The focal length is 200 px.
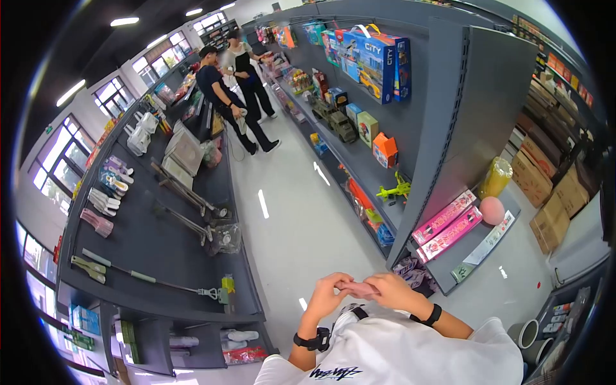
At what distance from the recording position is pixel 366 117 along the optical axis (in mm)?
1285

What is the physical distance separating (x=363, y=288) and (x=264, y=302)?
1439 millimetres

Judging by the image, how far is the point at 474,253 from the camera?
24.75 inches

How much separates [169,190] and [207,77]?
116.2 centimetres

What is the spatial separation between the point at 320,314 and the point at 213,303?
1.310 m

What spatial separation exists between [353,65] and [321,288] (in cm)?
93.4

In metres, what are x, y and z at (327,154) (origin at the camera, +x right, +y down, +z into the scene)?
(0.120, -0.442, 2.035)

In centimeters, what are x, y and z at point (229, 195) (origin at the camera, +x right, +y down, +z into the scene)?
(-105.7, -2.2, 226.3)

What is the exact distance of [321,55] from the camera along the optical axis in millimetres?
1354

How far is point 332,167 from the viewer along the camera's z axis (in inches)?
77.41

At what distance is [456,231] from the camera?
64.3 centimetres

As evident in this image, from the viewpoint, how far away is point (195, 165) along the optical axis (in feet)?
6.582

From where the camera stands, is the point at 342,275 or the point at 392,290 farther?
the point at 342,275

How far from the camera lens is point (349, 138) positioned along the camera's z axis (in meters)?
1.436

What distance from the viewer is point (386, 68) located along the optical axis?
24.45 inches

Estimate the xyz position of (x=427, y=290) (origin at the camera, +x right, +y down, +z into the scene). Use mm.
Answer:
(839, 709, 1193)

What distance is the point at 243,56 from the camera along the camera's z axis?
2143mm

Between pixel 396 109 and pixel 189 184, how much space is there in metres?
2.056

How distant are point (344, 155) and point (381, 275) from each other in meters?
1.091
